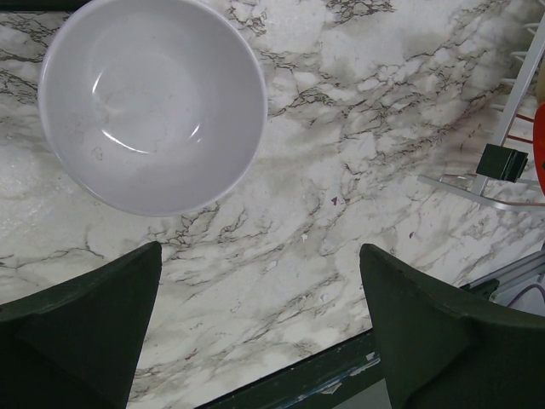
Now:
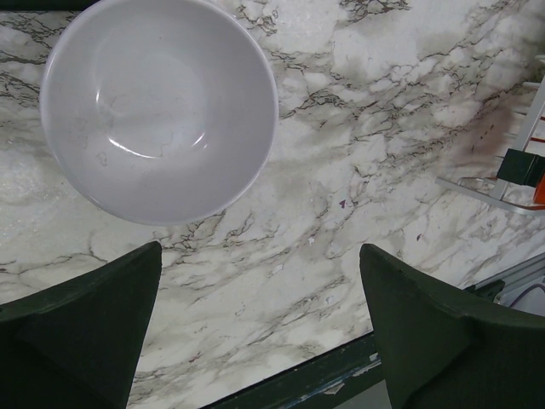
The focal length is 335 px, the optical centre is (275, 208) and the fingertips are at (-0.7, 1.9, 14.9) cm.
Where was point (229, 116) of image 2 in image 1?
[220, 113]
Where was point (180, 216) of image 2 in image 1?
[173, 208]
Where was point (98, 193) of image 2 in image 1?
[94, 187]
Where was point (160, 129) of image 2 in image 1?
[154, 125]
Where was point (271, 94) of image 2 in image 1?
[260, 92]
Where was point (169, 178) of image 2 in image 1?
[162, 173]
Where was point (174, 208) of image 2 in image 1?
[167, 200]
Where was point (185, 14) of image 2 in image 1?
[177, 14]
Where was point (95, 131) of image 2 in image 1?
[91, 127]
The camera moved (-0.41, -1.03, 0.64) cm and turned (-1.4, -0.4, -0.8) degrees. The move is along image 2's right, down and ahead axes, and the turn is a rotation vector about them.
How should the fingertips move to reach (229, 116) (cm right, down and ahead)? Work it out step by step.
In image 1: (220, 113)
Lens distortion: small
Corrected for the turn = (220, 113) rotated by (1.4, 0.4, 0.8) degrees = (223, 103)
Parallax in y = 103 - 116 = -13 px
Pixels from centre = 103 - 208 = -105 px
Depth = (focal length · move down - pixels from centre · move ahead) / parallax = (335 · (-1.03) - (-105) · 0.64) / (-13) = (-345.05 - (-67.2)) / (-13) = -277.85 / (-13) = 21.4 cm
Right of the camera = (x - centre x) · depth / focal length = (229 - 275) · 21.4 / 335 = -2.9 cm
Down from the camera = (y - centre y) · depth / focal length = (116 - 208) · 21.4 / 335 = -5.9 cm
From the fingertips = (right, down, depth) - fingertips = (-2.9, -5.9, 21.4) - (-0.7, 1.9, 14.9) = (-2.2, -7.8, 6.5) cm
Between the fingers? no
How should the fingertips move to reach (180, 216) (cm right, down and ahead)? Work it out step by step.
In image 1: (173, 208)
Lens distortion: small
Corrected for the turn = (173, 208) rotated by (1.4, 0.4, 0.8) degrees = (176, 198)
Parallax in y = 198 - 216 = -18 px
Pixels from centre = 198 - 208 = -10 px
Depth = (focal length · move down - pixels from centre · move ahead) / parallax = (335 · (-1.03) - (-10) · 0.64) / (-18) = (-345.05 - (-6.4)) / (-18) = -338.65 / (-18) = 18.8 cm
Right of the camera = (x - centre x) · depth / focal length = (180 - 275) · 18.8 / 335 = -5.3 cm
Down from the camera = (y - centre y) · depth / focal length = (216 - 208) · 18.8 / 335 = 0.4 cm
From the fingertips = (right, down, depth) - fingertips = (-5.3, 0.4, 18.8) - (-0.7, 1.9, 14.9) = (-4.6, -1.5, 3.9) cm
Between the fingers? no
